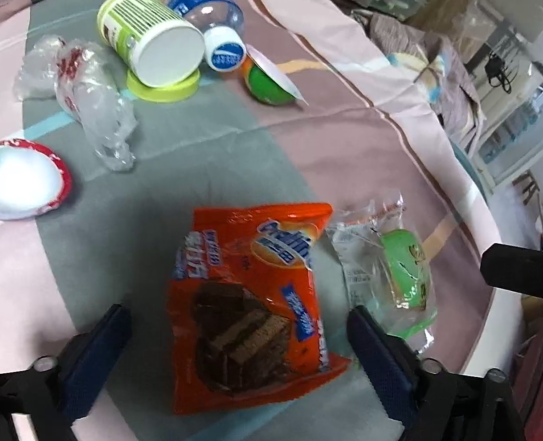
What's the camera depth reading for the surface at (x=48, y=282)? No need to be exact. Don't use digits. four inches
How far into the scene is the surface at (x=279, y=283), counting from the camera? No need to be exact. Don't use digits. four inches
What's nearer the camera in this picture, the surface at (x=101, y=257) or the surface at (x=300, y=193)? the surface at (x=101, y=257)
How far from the camera would you say the surface at (x=289, y=13) is? No need to be exact. Don't use digits. twelve inches
Find the distance between the surface at (x=349, y=409) and the camera. No need to be exact. Don't use digits. five inches
How far off is the surface at (x=185, y=289) from whoever took this picture? No need to be exact. Don't use digits. three inches
